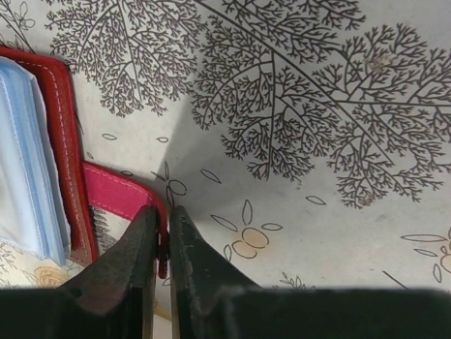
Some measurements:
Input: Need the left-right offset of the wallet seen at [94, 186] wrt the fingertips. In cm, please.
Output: 2.7 cm to the left
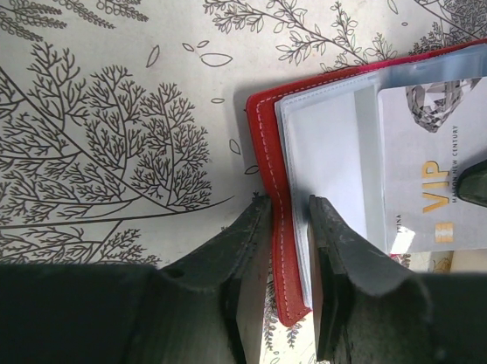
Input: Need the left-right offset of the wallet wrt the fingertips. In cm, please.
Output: 1.7 cm to the right
